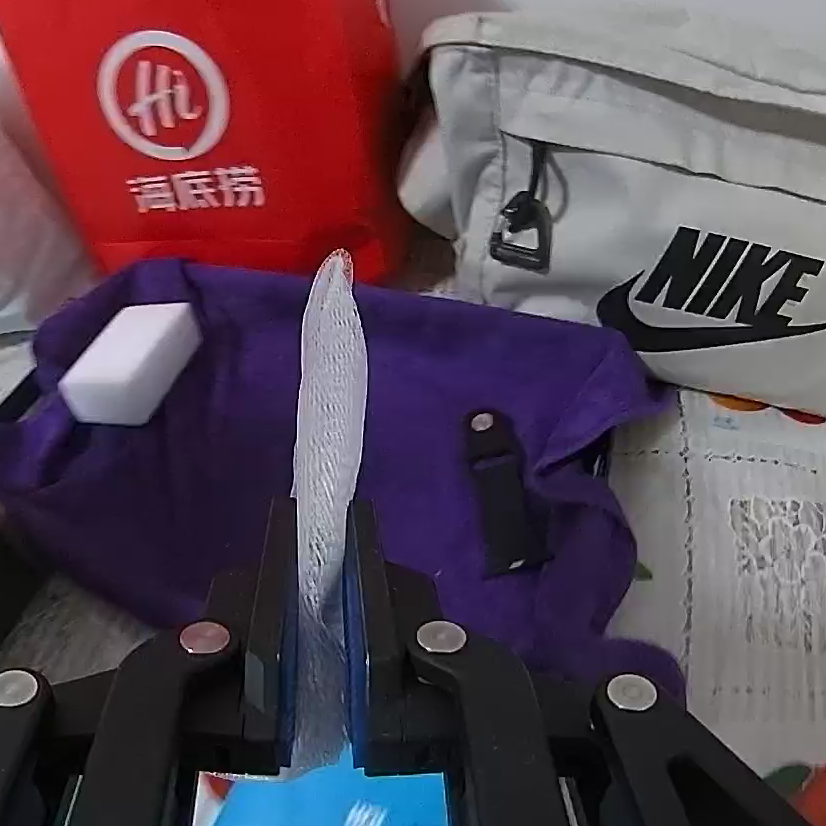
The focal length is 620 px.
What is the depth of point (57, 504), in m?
0.30
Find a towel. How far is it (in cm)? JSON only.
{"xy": [209, 510], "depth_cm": 29.7}
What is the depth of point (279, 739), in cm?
6.1
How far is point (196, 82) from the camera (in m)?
0.32
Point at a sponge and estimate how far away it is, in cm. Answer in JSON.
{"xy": [129, 370], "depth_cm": 32.4}
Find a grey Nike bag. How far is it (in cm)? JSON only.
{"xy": [709, 220], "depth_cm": 23.8}
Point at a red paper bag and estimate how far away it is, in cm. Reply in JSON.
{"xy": [199, 100], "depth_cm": 32.5}
